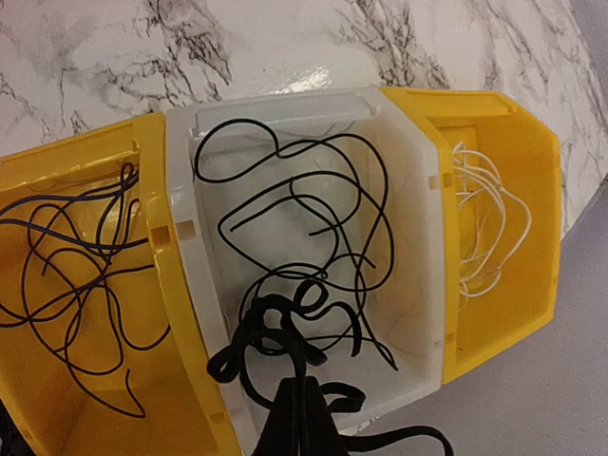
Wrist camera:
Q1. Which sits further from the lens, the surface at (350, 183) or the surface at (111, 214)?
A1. surface at (350, 183)

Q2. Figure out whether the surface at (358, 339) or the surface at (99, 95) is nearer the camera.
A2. surface at (99, 95)

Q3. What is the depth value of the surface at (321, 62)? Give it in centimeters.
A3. 19.9

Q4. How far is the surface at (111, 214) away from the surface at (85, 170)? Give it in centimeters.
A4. 4.5

